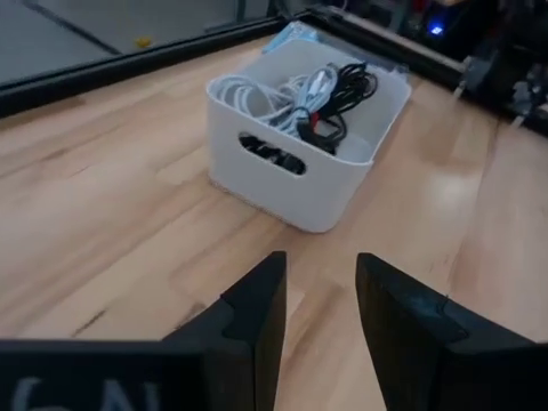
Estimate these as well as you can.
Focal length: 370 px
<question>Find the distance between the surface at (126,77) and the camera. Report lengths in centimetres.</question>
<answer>Approximately 38.0 centimetres</answer>
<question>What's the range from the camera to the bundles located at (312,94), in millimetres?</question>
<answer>Approximately 310 millimetres</answer>
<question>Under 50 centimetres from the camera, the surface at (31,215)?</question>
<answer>Yep</answer>
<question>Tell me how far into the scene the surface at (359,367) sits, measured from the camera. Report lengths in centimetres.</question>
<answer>Approximately 21.8 centimetres</answer>
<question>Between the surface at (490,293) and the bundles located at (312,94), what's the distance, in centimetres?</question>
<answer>Approximately 21.8 centimetres</answer>
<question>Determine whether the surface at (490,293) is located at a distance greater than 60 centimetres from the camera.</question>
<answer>Nope</answer>
